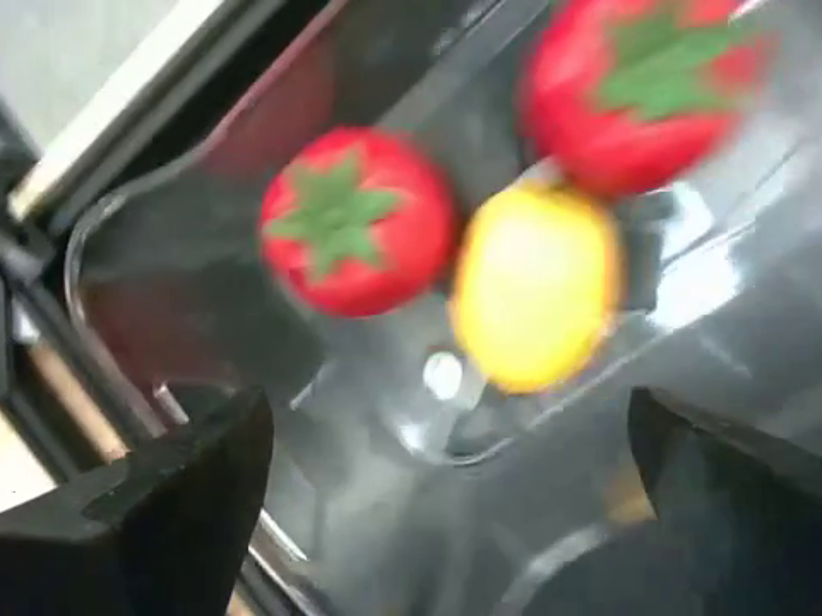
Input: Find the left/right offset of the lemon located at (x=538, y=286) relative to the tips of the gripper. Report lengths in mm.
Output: right 34
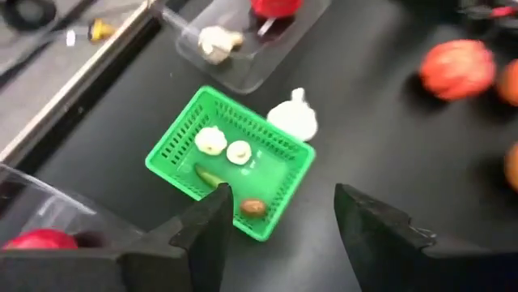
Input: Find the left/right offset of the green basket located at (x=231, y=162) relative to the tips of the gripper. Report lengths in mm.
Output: left 49
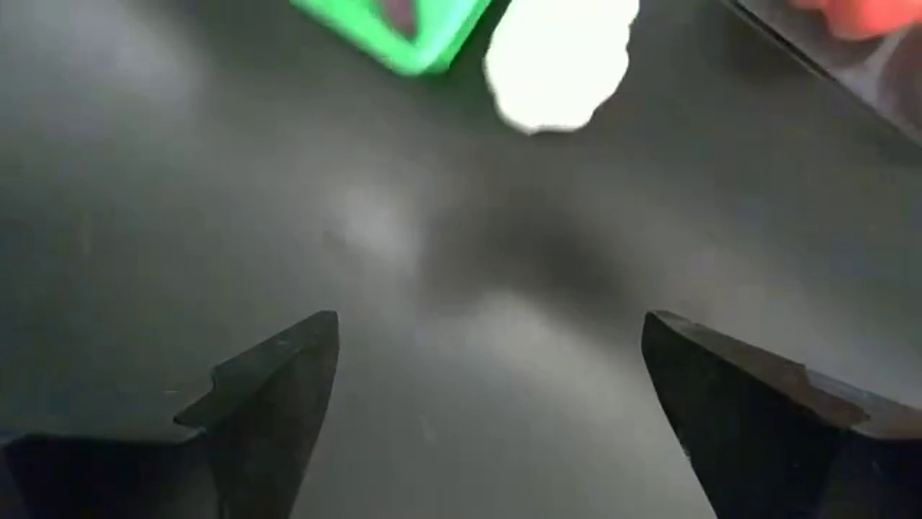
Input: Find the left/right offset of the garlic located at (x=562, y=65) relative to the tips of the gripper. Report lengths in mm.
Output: right 31
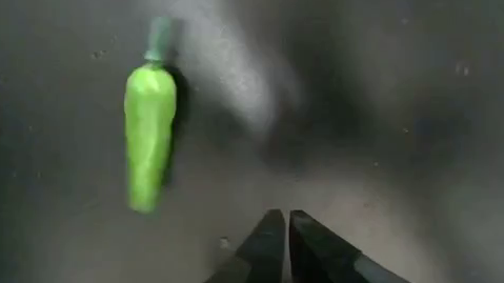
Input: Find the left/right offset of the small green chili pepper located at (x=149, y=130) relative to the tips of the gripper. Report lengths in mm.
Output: left 48
